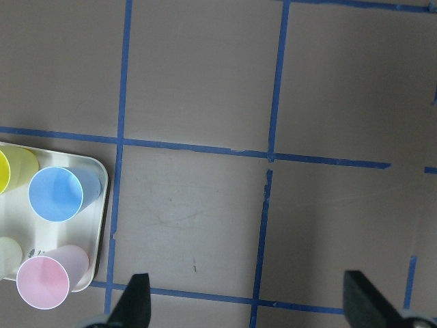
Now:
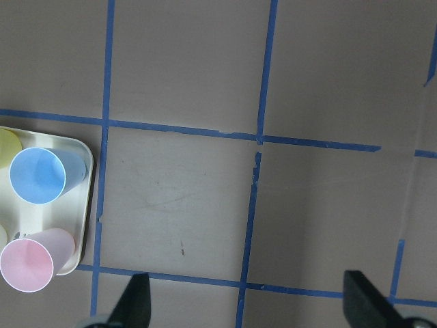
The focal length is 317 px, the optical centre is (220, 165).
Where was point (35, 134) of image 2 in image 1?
[51, 153]
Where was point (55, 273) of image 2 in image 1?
[71, 290]
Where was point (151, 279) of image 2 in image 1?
[164, 296]
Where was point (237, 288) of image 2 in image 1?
[250, 305]
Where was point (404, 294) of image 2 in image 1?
[417, 311]
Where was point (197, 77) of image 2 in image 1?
[209, 97]
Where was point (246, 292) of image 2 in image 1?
[258, 309]
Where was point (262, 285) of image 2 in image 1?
[274, 303]
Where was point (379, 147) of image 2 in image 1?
[389, 165]
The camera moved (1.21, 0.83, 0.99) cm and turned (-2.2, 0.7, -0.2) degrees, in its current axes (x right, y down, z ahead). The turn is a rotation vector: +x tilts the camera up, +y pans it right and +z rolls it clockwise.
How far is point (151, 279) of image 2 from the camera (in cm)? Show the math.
Match in image 1: (164, 296)
Lens distortion: small
Corrected for the turn = (164, 296) rotated by (2.2, -0.7, 0.2) degrees = (160, 282)
Disparity in x = 160 − 151 = 9 px, too small to triangulate
Depth ≈ 51.8 cm
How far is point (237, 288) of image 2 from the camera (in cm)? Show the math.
Match in image 1: (250, 305)
Lens distortion: small
Corrected for the turn = (250, 305) rotated by (2.2, -0.7, 0.2) degrees = (245, 291)
Disparity in x = 245 − 237 = 8 px, too small to triangulate
Depth ≈ 51.6 cm
